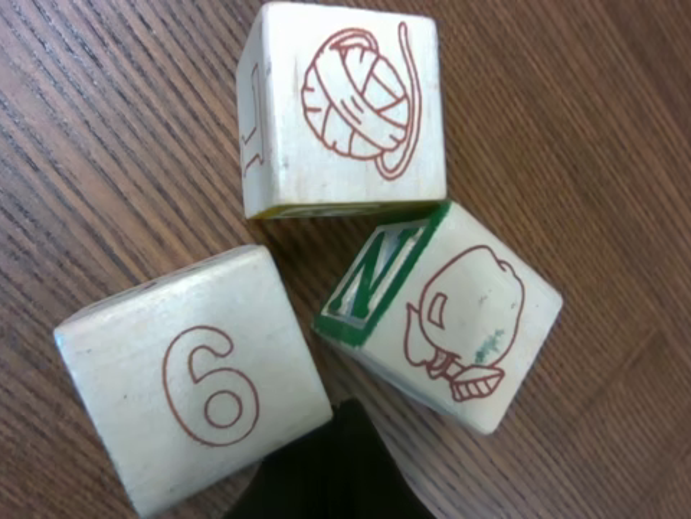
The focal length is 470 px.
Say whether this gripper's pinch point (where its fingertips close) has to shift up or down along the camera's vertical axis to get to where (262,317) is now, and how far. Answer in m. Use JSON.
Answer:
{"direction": "up", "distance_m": 0.026}

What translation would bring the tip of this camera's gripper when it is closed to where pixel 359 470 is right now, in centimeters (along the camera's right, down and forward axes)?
(0.6, -0.5, -3.1)

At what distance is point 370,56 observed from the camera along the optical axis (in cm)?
7.3

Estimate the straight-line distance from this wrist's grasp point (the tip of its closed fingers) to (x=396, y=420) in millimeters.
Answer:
20

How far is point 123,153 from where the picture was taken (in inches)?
3.43

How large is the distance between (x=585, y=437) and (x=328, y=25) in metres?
0.122

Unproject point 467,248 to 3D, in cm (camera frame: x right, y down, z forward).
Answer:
(2.0, -0.2, 7.9)

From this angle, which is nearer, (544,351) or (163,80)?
(163,80)

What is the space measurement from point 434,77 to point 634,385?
0.110 meters

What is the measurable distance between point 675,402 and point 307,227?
0.123m

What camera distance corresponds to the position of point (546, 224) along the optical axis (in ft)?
0.401

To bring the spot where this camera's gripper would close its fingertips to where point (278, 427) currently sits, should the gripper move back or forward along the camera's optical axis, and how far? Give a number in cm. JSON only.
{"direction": "back", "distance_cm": 2.7}

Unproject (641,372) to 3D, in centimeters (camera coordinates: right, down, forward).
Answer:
(8.4, 3.2, 13.4)

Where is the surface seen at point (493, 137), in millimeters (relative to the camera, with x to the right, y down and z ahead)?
(36, -30, 116)

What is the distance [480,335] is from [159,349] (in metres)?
0.051

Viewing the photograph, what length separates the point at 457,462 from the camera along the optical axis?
11.3 cm

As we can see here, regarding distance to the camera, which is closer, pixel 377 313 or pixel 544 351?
pixel 377 313

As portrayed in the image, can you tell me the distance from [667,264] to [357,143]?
0.115 m

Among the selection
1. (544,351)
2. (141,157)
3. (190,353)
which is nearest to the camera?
(190,353)

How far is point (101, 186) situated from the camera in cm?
8.6

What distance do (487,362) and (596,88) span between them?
0.299 ft

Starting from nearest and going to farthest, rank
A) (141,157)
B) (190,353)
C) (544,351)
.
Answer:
(190,353) → (141,157) → (544,351)

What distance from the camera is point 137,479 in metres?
0.061

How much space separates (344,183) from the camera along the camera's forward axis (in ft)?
0.234

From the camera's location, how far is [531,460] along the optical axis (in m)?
0.121

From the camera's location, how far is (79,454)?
85mm

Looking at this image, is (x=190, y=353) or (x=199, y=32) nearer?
(x=190, y=353)
